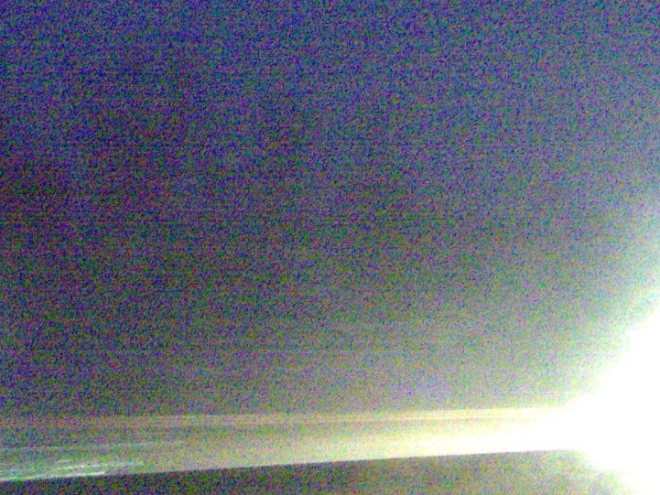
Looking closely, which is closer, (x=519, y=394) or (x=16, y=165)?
(x=519, y=394)

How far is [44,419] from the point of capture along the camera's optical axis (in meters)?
11.2

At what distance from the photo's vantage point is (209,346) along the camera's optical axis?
105ft

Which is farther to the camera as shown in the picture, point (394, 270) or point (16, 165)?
point (394, 270)

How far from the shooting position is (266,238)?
230 feet

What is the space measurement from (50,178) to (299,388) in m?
21.6

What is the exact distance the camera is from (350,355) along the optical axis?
236 feet

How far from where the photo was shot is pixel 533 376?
4177 centimetres

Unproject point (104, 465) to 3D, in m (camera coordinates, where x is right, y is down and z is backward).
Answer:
(-1.31, 1.22, -5.07)

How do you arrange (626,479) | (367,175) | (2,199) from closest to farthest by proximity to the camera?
(626,479)
(2,199)
(367,175)

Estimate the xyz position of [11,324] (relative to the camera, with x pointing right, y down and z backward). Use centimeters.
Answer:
(-1731, 389, -4716)

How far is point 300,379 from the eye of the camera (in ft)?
200

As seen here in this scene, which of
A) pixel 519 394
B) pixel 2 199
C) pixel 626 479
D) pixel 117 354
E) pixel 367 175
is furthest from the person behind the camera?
pixel 367 175

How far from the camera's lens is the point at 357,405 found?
28333 millimetres

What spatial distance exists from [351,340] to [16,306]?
3110cm

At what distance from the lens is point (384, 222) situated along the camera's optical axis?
232 ft

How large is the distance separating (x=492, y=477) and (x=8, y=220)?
45.8 m

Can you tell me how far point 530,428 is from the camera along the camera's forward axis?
765 centimetres

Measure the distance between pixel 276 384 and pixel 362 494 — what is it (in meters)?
55.4

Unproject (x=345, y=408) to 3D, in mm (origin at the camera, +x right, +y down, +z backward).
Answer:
(463, 4779, -28038)

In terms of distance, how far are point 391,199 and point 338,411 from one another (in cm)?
4338

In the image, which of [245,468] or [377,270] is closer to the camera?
[245,468]

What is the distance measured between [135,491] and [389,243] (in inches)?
2628
